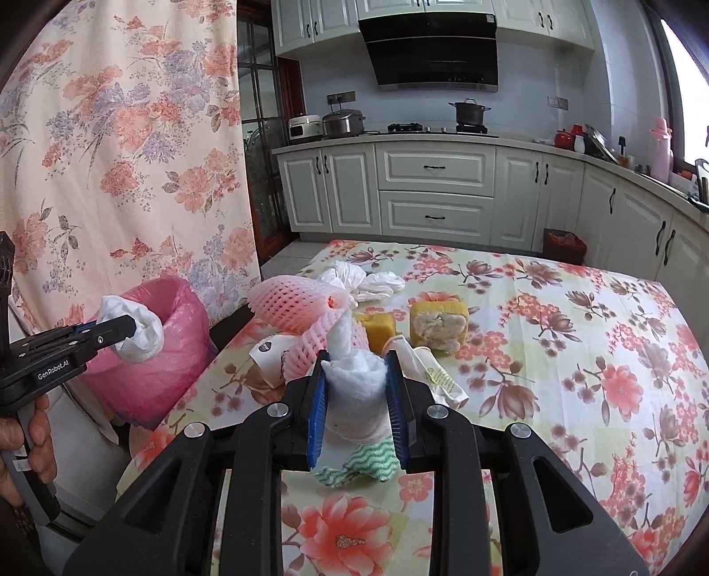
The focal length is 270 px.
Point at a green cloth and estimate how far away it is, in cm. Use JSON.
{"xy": [375, 461], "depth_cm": 17.7}
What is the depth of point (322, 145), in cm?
162.5
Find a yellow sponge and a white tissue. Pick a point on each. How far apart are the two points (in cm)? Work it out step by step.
Yellow sponge: pixel (437, 324), depth ≈ 27.6 cm
White tissue: pixel (358, 413), depth ≈ 10.5 cm
Difference across the image ≈ 8.5 cm
Depth difference = 27.6 − 10.5 = 17.1 cm
Total distance = √(difference across the image² + depth difference²) = √(8.5² + 17.1²) = 19.1 cm
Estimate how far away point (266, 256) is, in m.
2.009
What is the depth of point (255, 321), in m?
0.389
